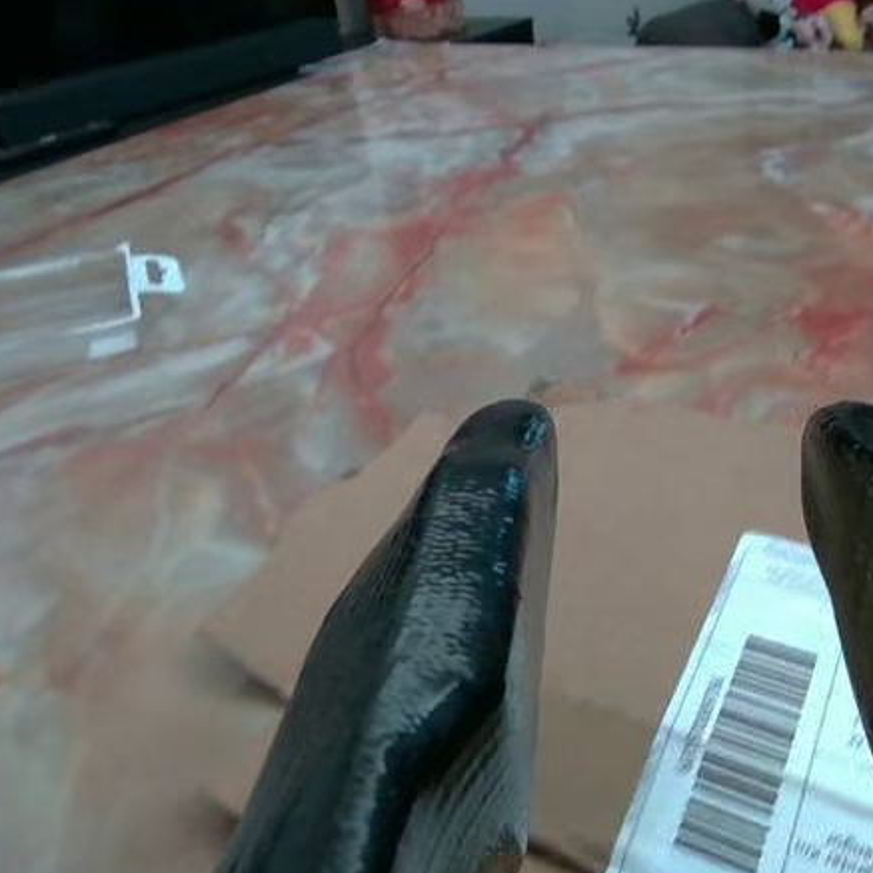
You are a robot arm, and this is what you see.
To push the cardboard at column 666, row 486 aside, should the gripper travel along the right or left part of the frame?
Answer: right
If you guide a person facing the camera toward the cardboard at column 666, row 486 by clock directions, with 12 straight ahead, is it closer to 9 o'clock or 3 o'clock?
Answer: 9 o'clock
